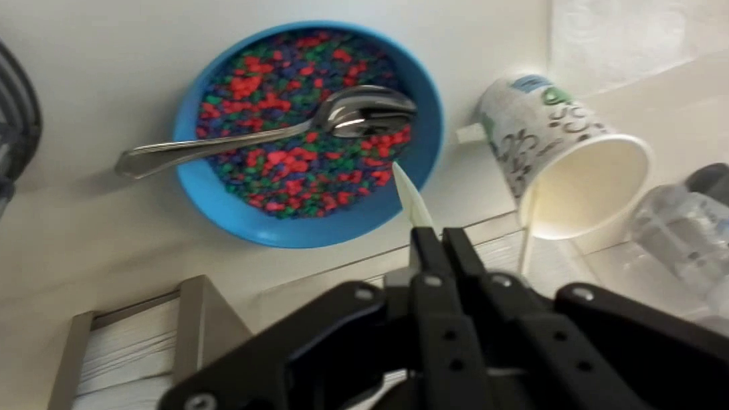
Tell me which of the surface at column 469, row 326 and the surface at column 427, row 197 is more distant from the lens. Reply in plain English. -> The more distant is the surface at column 427, row 197.
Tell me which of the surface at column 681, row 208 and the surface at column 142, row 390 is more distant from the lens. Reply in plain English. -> The more distant is the surface at column 681, row 208.
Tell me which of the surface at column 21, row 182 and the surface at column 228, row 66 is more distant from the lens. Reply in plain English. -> The more distant is the surface at column 21, row 182.
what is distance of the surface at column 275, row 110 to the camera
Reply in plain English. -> The surface at column 275, row 110 sits about 31.7 centimeters away.
